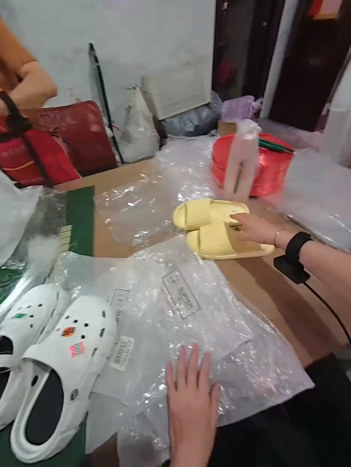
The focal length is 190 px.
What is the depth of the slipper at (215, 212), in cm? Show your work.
Opposite edges: (173, 222), (247, 207)
Actual size across the line of sight: about 24.0 cm
Size in pixels = sqrt((247 - 173)^2 + (222 - 207)^2) = 76 px
Depth = focal length * actual size / size in pixels = 190 * 24.0 / 76 = 60.0 cm
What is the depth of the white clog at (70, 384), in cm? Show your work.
Opposite edges: (91, 295), (23, 462)
Actual size across the line of sight: about 34.9 cm
Size in pixels = sqrt((91 - 23)^2 + (462 - 295)^2) = 180 px
Depth = focal length * actual size / size in pixels = 190 * 34.9 / 180 = 36.8 cm
